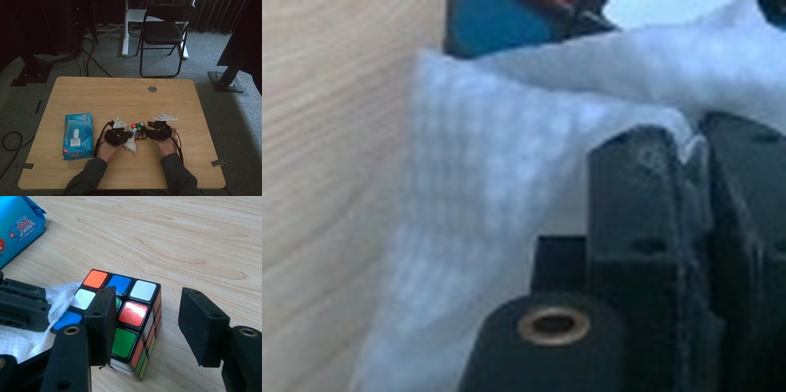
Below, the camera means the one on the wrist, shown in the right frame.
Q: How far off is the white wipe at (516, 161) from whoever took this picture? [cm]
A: 9.7 cm
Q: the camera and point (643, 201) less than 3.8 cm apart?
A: No
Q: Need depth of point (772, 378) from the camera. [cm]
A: 6.9 cm
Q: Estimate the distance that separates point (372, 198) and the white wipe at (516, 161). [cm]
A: 6.2 cm
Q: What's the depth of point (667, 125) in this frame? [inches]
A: 3.6 in
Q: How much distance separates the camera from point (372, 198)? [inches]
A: 6.1 in
